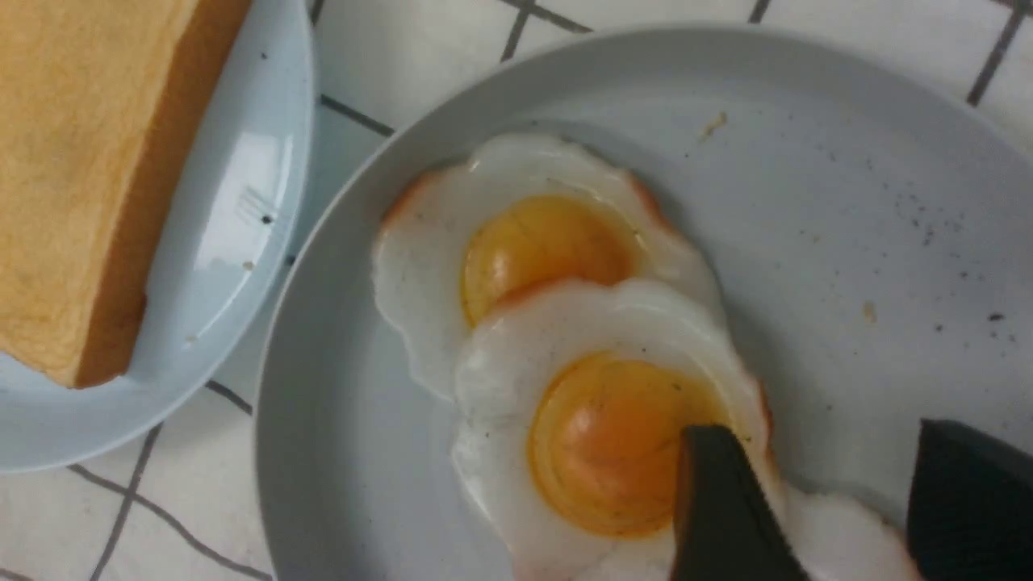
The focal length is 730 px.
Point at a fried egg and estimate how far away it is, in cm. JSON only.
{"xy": [533, 216], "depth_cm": 16.7}
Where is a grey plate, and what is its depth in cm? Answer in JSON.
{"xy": [848, 198], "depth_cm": 16.2}
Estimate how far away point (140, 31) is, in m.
0.170
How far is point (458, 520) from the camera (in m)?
0.185
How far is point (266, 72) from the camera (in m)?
0.182
